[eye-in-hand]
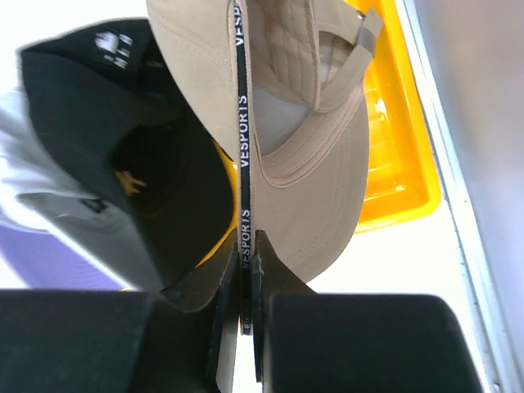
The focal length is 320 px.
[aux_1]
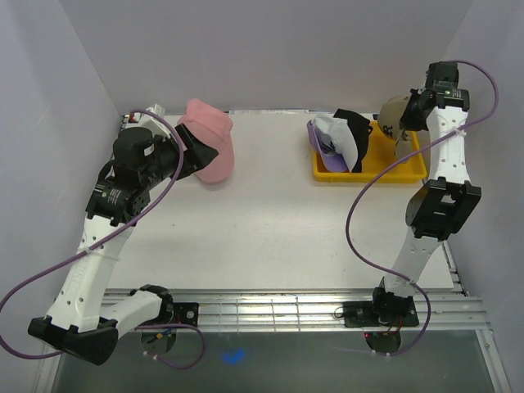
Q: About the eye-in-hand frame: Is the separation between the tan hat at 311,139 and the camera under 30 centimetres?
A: yep
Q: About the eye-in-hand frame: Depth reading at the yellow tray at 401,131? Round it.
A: 31 centimetres
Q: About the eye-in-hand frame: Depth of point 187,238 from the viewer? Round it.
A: 30 centimetres
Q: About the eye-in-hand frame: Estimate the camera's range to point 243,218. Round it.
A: 11 centimetres
